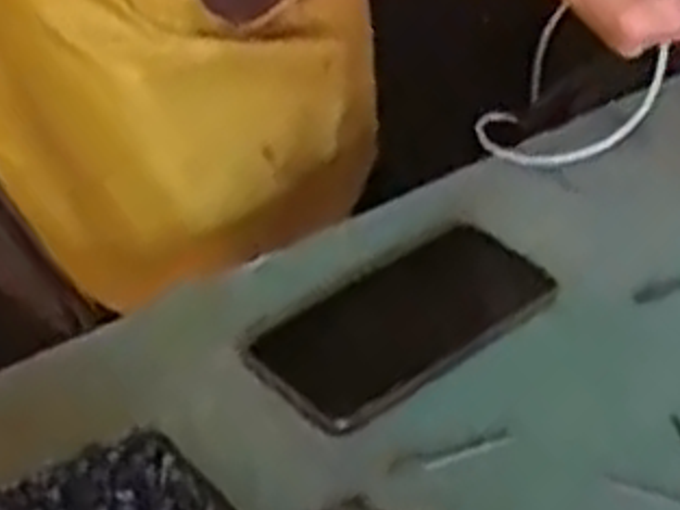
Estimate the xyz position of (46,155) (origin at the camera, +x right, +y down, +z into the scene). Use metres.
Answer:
(-0.181, -0.062, 0.892)

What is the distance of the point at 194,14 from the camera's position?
2.796ft

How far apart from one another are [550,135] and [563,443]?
10.85 inches

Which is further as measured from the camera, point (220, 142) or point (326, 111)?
point (326, 111)

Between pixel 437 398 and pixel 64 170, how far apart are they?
1.072 feet

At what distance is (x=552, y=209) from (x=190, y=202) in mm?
236

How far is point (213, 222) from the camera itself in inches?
36.06

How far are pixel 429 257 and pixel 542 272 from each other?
6.2 cm

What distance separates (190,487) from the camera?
537 millimetres

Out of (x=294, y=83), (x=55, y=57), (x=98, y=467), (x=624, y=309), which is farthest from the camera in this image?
(x=294, y=83)

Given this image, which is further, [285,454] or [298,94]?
[298,94]

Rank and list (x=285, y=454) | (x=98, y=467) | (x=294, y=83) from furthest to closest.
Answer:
(x=294, y=83), (x=285, y=454), (x=98, y=467)

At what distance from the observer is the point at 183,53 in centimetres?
85.9

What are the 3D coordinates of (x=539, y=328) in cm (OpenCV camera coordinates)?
(10.4, 3.9, 72.8)

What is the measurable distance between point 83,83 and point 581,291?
12.71 inches

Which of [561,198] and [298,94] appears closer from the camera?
[561,198]

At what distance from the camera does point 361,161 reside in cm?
109.6

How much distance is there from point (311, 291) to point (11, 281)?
0.897 metres

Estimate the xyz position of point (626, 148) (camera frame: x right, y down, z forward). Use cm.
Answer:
(17.6, -6.5, 84.7)

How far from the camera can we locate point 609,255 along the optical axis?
2.544 feet

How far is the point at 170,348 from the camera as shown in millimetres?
713

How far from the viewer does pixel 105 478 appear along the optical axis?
0.531m

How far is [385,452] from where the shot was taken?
0.659 meters
